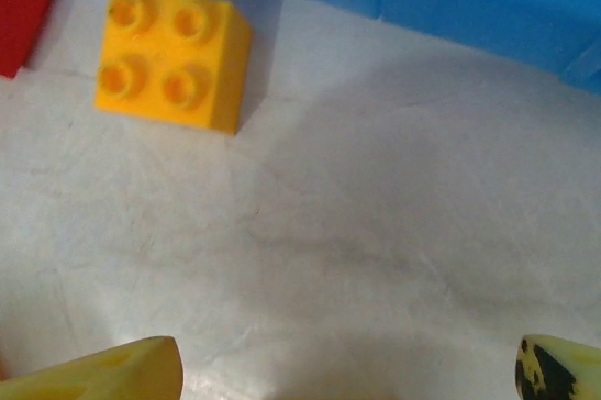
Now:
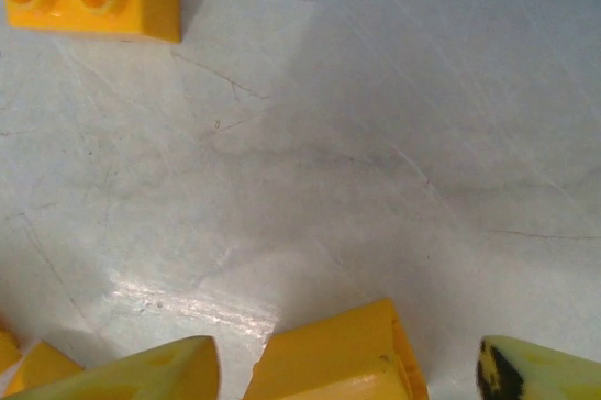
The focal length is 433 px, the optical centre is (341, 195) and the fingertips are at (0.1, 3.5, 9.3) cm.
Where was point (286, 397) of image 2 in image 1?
out of view
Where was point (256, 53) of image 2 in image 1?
[302, 152]
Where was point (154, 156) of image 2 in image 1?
[192, 232]
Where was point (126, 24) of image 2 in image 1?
[197, 119]
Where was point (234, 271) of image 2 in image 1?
[249, 353]
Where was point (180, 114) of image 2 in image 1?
[223, 198]
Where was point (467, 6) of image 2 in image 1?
[496, 136]
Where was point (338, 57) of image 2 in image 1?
[376, 165]
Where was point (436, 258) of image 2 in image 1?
[448, 363]
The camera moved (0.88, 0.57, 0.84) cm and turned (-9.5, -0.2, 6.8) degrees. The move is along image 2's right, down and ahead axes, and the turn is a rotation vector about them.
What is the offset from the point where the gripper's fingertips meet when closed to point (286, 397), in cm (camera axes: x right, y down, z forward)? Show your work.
In image 1: out of view, so can't triangulate
Estimated depth ≈ 9.5 cm
Right of the camera = (x - centre x) * depth / focal length = (286 - 341) * 9.5 / 433 = -1.2 cm
Down from the camera = (y - centre y) * depth / focal length = (397 - 195) * 9.5 / 433 = 4.4 cm
Offset = (right, down, depth) - fingertips = (-1.2, 4.4, 9.5) - (0.1, 3.5, 9.3) = (-1.3, 0.9, 0.2) cm
Between the fingers? yes
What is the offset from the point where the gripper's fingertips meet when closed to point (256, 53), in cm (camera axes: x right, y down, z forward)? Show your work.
In image 1: (302, 152)
Lens distortion: small
With the camera's turn undone = (302, 152) rotated by (9.5, 0.2, -6.8) degrees = (293, 83)
Parallax in x = 293 - 256 = 37 px
Pixels from centre = 293 - 341 = -48 px
Depth = (focal length * move right - pixels from centre * move ahead) / parallax = (433 * 0.88 - (-48) * 0.84) / 37 = (381.04 - (-40.32)) / 37 = 421.36 / 37 = 11.4 cm
Right of the camera = (x - centre x) * depth / focal length = (256 - 341) * 11.4 / 433 = -2.2 cm
Down from the camera = (y - centre y) * depth / focal length = (53 - 195) * 11.4 / 433 = -3.7 cm
Offset = (right, down, depth) - fingertips = (-2.2, -3.7, 11.4) - (0.1, 3.5, 9.3) = (-2.3, -7.2, 2.1) cm
Between the fingers? no
